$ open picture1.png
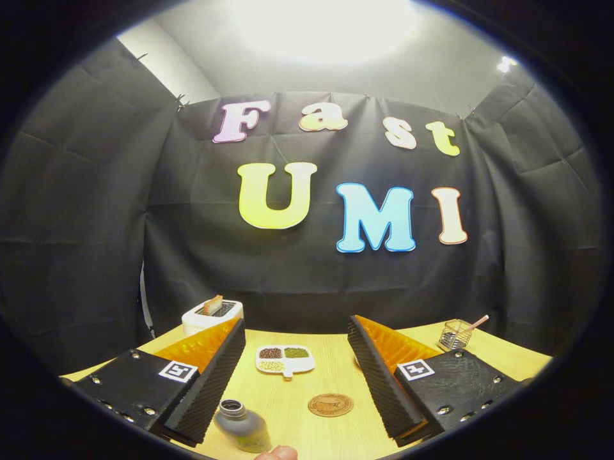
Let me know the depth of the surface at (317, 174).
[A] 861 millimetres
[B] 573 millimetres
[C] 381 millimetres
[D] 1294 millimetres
A
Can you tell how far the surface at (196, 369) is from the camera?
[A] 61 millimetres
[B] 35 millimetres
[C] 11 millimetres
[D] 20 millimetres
A
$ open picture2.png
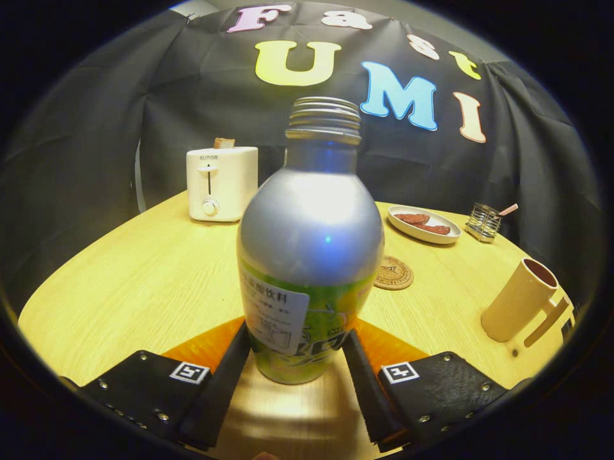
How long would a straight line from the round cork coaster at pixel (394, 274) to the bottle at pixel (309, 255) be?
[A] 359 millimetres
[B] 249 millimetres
B
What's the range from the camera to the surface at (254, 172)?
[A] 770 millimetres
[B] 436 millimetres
B
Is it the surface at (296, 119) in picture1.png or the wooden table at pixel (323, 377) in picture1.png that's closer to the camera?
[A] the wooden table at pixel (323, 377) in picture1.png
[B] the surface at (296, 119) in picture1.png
A
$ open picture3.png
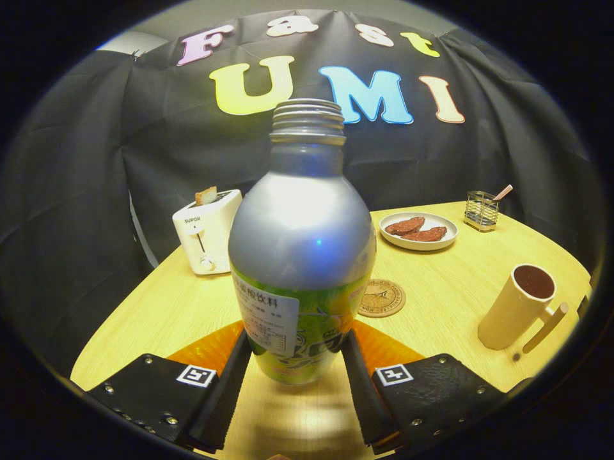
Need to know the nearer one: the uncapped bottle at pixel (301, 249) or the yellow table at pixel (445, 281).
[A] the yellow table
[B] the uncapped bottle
B
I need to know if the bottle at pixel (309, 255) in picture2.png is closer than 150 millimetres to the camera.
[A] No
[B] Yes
B
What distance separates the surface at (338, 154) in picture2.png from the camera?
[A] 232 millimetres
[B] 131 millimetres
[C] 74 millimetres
C
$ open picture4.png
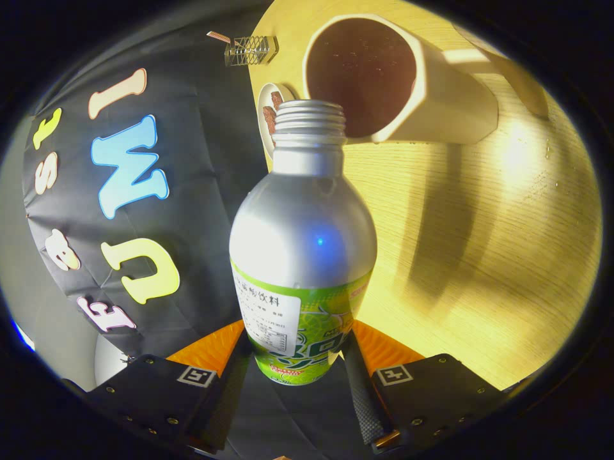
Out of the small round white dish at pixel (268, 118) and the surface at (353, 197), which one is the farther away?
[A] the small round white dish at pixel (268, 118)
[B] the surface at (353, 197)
A
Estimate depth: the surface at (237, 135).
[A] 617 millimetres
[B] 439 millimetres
A
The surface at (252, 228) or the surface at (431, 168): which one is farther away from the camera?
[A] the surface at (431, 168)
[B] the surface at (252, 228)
A
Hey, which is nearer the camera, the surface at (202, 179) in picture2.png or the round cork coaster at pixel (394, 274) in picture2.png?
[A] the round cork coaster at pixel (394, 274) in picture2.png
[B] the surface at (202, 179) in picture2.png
A
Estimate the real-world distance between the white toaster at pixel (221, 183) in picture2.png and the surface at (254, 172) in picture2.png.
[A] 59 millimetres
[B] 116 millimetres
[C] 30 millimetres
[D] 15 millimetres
B
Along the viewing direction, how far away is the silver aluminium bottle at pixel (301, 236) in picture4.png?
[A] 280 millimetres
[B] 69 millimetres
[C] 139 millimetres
B
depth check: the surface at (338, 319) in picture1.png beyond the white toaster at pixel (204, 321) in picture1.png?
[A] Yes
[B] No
A
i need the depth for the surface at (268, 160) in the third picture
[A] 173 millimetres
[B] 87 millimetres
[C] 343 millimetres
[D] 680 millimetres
D
